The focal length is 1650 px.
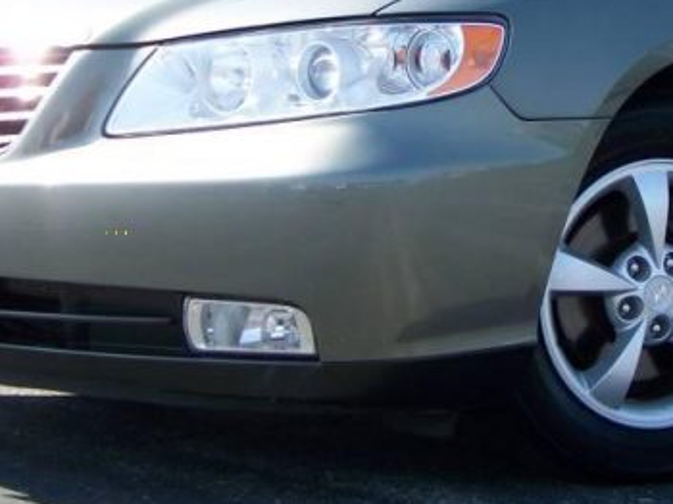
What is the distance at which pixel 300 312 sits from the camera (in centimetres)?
280

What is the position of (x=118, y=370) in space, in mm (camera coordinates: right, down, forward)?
(-376, 203, 2936)

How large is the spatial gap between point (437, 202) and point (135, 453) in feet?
3.50

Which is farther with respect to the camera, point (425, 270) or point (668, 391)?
point (668, 391)

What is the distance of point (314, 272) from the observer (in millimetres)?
2751

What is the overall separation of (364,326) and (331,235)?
169 mm

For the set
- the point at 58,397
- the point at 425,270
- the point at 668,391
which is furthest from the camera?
the point at 58,397

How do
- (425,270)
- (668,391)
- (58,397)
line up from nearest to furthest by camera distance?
(425,270) → (668,391) → (58,397)

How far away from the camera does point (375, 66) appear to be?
9.26 feet

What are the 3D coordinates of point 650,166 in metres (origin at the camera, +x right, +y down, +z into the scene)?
(0.61, -0.16, 3.16)

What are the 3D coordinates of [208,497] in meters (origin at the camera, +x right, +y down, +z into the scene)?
(-0.24, 0.46, 3.17)

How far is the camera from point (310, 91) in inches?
111

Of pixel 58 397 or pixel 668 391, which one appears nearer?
pixel 668 391

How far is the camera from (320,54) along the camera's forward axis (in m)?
2.85

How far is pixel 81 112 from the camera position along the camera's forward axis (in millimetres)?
2944

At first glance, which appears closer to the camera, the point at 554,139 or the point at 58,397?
the point at 554,139

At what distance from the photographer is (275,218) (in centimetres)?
274

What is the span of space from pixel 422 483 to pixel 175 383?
23.1 inches

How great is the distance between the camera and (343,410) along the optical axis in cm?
288

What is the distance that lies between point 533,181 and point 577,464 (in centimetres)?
57

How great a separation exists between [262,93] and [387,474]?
870 mm

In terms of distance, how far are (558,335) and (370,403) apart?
0.46 m

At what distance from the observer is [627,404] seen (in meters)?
3.21
